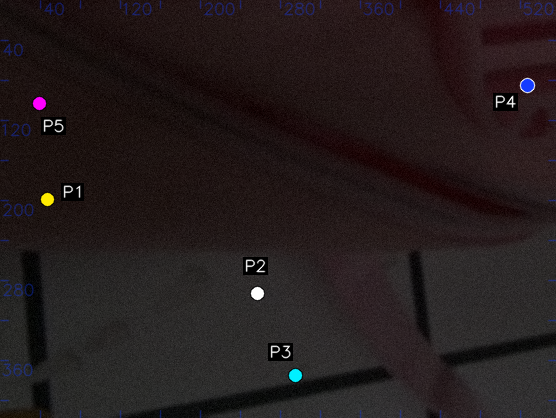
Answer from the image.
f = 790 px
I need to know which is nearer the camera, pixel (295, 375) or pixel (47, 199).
pixel (47, 199)
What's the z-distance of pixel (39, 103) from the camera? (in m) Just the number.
0.134
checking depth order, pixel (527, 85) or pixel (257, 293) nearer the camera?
pixel (527, 85)
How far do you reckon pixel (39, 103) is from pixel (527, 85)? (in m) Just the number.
0.089
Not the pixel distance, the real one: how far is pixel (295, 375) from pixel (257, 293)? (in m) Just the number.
0.023
